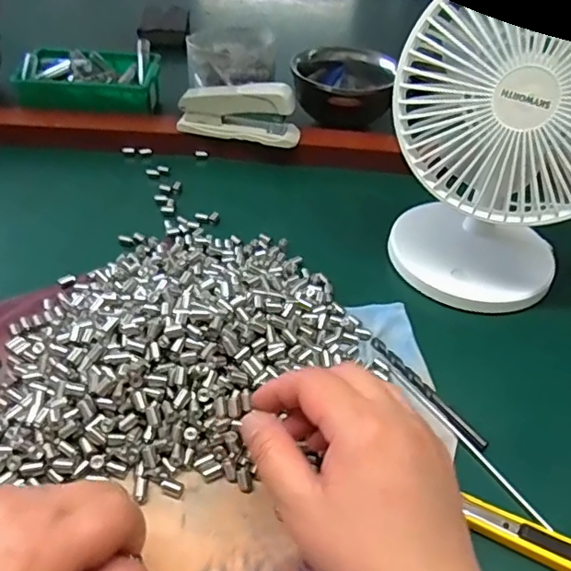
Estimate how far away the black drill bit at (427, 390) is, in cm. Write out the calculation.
Edges: (371, 341), (485, 451)
Real size ~ 10.6 cm
Apparent size = sqrt((485 - 371)**2 + (451 - 341)**2) = 158 px
Focal length ~ 560 px
Depth = focal length * real size / apparent size = 560 * 10.6 / 158 = 37.6 cm
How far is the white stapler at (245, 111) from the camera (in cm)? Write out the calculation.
Edges: (176, 122), (300, 132)
Real size ~ 12.6 cm
Apparent size = sqrt((300 - 176)**2 + (132 - 122)**2) = 124 px
Depth = focal length * real size / apparent size = 560 * 12.6 / 124 = 56.9 cm
